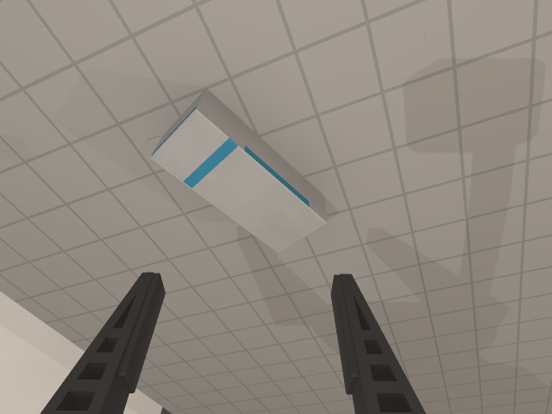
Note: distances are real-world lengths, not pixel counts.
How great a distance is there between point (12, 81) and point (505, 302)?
13.45 inches

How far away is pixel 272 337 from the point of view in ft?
0.997

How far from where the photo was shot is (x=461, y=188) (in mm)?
199

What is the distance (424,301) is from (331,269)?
0.268ft

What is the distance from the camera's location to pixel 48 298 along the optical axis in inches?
10.92

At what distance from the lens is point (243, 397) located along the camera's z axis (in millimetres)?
381

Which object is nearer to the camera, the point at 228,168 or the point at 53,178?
the point at 228,168

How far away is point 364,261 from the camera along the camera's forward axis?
0.240 meters

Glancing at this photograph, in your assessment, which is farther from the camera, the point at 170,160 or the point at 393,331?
the point at 393,331

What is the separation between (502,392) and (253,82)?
395 mm

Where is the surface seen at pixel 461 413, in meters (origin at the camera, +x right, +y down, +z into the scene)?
(0.208, 0.232, 0.392)

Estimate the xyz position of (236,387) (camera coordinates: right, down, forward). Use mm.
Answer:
(-41, 190, 367)

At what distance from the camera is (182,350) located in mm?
322

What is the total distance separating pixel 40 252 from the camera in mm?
243

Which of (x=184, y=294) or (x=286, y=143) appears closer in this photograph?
(x=286, y=143)

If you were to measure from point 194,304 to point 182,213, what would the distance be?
0.094m

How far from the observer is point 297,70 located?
160mm
